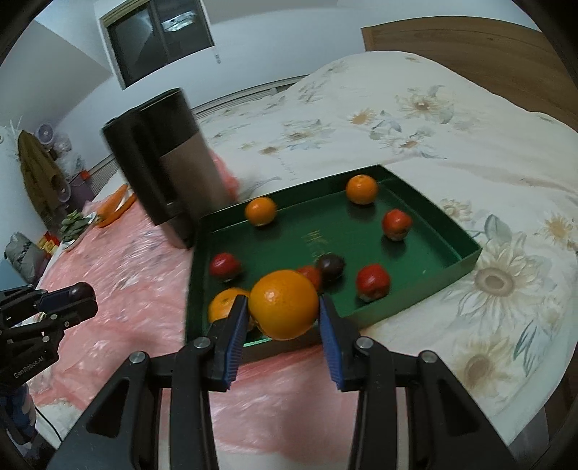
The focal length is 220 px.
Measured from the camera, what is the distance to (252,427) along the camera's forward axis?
119mm

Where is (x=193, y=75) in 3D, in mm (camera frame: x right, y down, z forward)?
(-769, -1449, 1403)

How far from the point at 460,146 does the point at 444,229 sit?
29.2 centimetres

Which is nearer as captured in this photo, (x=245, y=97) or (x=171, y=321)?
(x=171, y=321)

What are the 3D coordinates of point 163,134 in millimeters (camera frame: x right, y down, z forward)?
(-152, -138, 230)

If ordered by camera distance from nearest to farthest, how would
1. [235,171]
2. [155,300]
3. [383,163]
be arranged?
[155,300], [383,163], [235,171]

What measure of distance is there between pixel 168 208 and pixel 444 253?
1.081ft

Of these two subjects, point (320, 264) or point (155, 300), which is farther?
point (155, 300)

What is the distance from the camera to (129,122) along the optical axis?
17.2 cm

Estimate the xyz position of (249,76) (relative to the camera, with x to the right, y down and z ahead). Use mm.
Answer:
(-291, -1446, 1532)

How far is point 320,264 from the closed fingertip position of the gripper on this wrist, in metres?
0.091

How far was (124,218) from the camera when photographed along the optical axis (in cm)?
47.7

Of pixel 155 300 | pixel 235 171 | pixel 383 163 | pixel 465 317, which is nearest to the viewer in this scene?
pixel 465 317

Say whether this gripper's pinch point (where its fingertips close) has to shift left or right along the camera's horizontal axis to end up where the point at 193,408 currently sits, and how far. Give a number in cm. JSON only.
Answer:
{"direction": "left", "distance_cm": 2.7}

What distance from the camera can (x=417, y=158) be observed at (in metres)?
0.344

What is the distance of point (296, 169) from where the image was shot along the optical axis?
402 mm

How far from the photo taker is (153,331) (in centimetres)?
20.5

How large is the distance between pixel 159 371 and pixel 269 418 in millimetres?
110

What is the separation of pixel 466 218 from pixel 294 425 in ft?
0.992

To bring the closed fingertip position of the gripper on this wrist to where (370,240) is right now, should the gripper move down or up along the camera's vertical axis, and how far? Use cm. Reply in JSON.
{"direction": "up", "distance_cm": 3.9}

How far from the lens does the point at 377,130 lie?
1.527 feet

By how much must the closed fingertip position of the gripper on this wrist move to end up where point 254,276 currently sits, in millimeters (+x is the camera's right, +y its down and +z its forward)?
(-33, 1, 121)

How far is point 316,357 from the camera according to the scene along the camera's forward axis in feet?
0.543

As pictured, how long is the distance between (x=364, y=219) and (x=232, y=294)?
191mm

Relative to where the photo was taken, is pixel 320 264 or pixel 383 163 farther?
pixel 383 163

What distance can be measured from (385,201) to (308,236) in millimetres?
129

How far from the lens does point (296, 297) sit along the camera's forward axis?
0.105 meters
